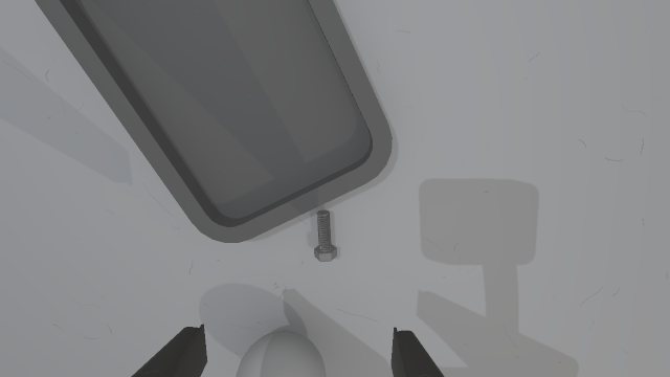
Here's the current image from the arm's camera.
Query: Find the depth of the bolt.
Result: 15.1 cm
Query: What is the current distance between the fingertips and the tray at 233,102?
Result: 9.6 cm
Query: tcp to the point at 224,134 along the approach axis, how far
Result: 5.0 cm
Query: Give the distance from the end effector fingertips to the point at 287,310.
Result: 6.6 cm
